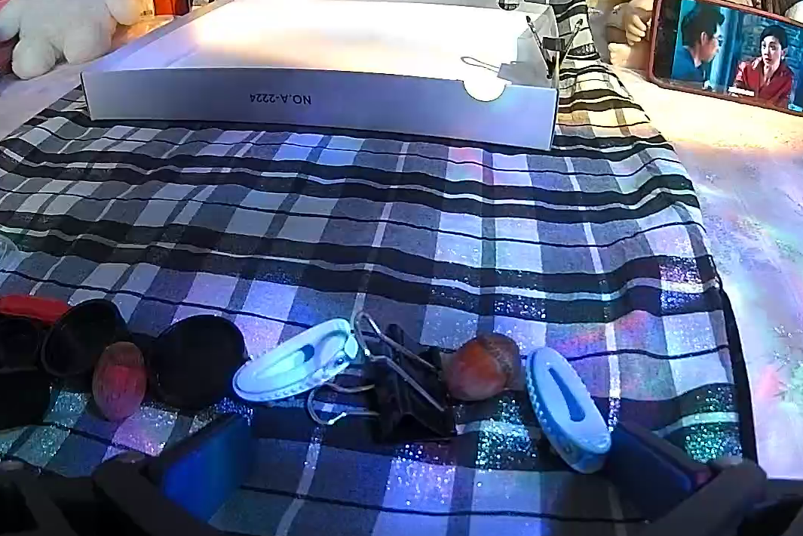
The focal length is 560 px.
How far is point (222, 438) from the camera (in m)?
0.114
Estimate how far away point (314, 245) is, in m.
0.216
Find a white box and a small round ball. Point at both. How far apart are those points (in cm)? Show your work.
White box: pixel (413, 57), depth: about 38.9 cm
Small round ball: pixel (485, 368), depth: about 16.0 cm
Gap in the image plane: about 19.5 cm
Depth gap = 38.9 - 16.0 = 22.9 cm
Straight-line distance = sqrt(gap in the image plane^2 + depth gap^2) = sqrt(19.5^2 + 22.9^2) = 30.1 cm
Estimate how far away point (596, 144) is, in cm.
29.7
